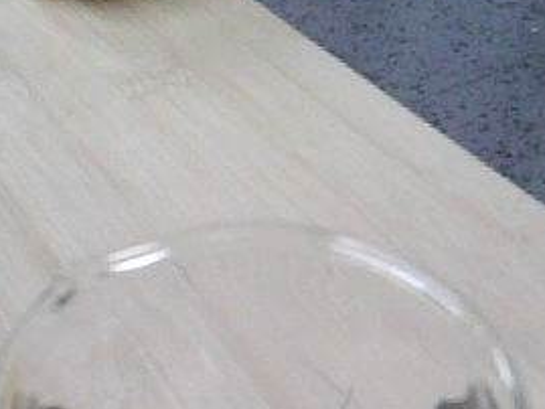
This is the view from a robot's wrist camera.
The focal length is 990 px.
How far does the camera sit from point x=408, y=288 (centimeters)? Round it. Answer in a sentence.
Point x=408, y=288 has a depth from the camera of 10 cm.

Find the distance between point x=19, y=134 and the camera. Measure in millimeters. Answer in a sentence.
Point x=19, y=134 appears at a camera distance of 237 mm.

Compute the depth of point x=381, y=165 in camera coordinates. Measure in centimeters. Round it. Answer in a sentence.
Seen from the camera, point x=381, y=165 lies at a depth of 23 cm.

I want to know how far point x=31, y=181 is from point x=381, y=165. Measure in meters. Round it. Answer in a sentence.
Point x=381, y=165 lies at a distance from point x=31, y=181 of about 0.08 m.

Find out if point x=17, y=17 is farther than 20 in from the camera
No

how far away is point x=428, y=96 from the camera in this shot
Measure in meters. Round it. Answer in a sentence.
From the viewpoint of this photo, point x=428, y=96 is 0.29 m away.

